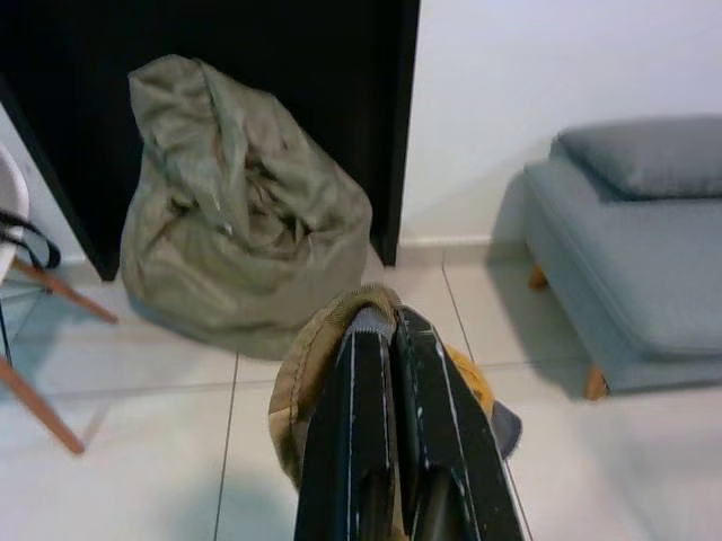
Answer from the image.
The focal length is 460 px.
1. Now find how far the tan collar at pixel (310, 362) is from the spot at (182, 176). Tell me briefly.
Roughly 82 cm in a straight line.
2. Now find how far the spot at (44, 108) is from the spot at (644, 508). Tell me briefly.
Roughly 143 cm in a straight line.
3. Now find how far the spot at (617, 329) is from the spot at (185, 85). Tell me briefly.
Roughly 93 cm in a straight line.
4. Now find how far the spot at (254, 106) is from the spot at (34, 170). Tell me briefly.
Roughly 54 cm in a straight line.
5. How much depth separates the tan collar at pixel (310, 362) from the spot at (34, 170)? Tell me briefly.
Roughly 91 cm.
6. what is distance of the spot at (182, 176) to the camera
Tell me briefly.
83 cm, roughly.
7. Range to the spot at (44, 108)? Tell me briefly.
Depth: 96 cm.
8. What's the camera's distance to the spot at (185, 85)? Tell me briefly.
The depth is 89 cm.
